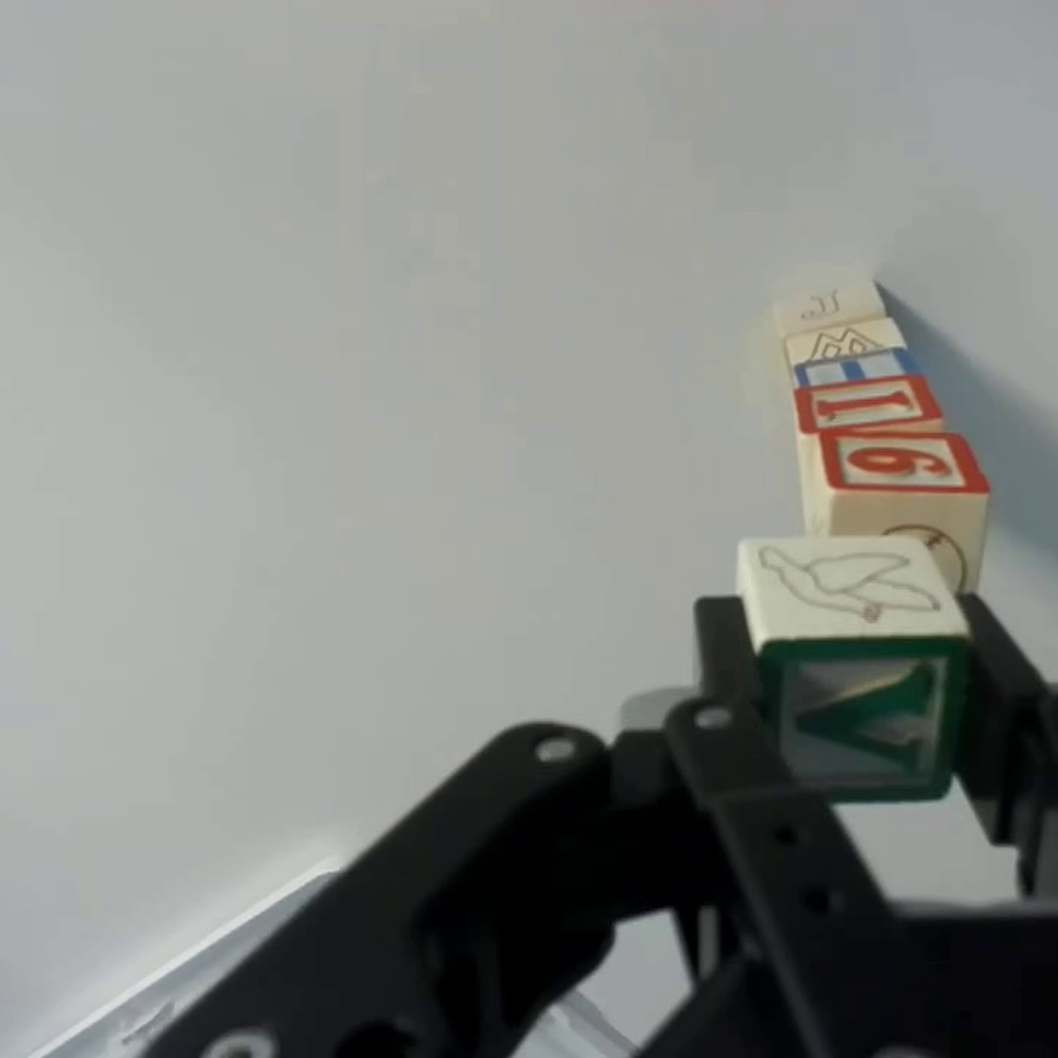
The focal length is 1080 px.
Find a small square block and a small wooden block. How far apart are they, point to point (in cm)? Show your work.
Small square block: pixel (876, 401), depth ≈ 23.5 cm
Small wooden block: pixel (844, 340), depth ≈ 29.2 cm
Difference in the image plane ≈ 2.4 cm
Depth difference = 29.2 − 23.5 = 5.7 cm
Distance = √(difference in the image plane² + depth difference²) = √(2.4² + 5.7²) = 6.2 cm
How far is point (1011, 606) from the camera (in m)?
0.384
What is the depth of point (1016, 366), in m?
0.339
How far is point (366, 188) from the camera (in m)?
0.319
